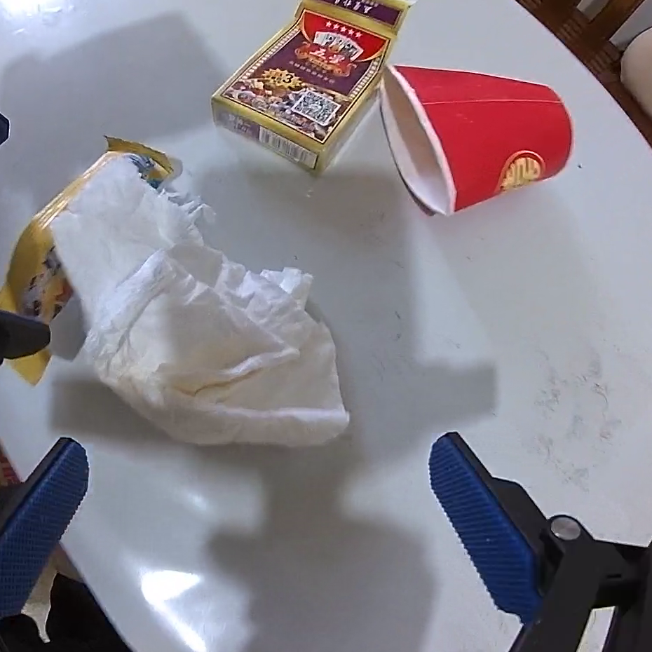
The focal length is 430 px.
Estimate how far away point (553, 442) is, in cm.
16.6
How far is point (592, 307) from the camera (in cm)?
18.5
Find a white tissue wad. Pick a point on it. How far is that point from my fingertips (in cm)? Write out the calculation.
Where the fingertips would meet: at (266, 441), depth ≈ 12.9 cm
White tissue wad: at (213, 347), depth ≈ 14.2 cm
Ahead = object depth - fingertip depth = 14.2 - 12.9 = 1.3 cm
Right of the fingertips ≈ -1.7 cm
Down from the fingertips ≈ -2.8 cm
Total distance = sqrt(ahead^2 + right^2 + down^2) = sqrt(1.3^2 + (-1.7)^2 + (-2.8)^2) = 3.5 cm
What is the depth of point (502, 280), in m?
0.18
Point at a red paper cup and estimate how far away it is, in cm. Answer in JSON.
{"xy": [466, 138], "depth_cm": 14.8}
